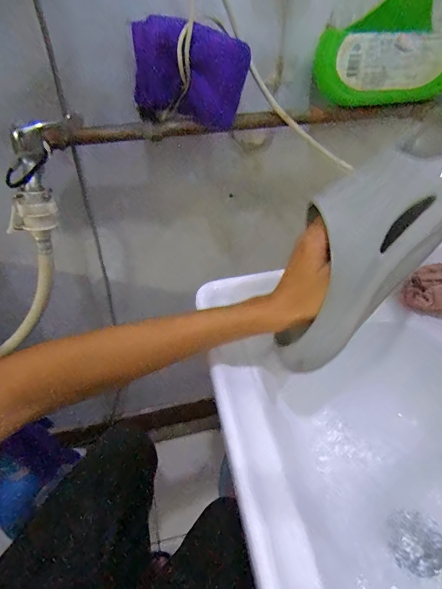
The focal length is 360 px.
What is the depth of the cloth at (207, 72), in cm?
42.7
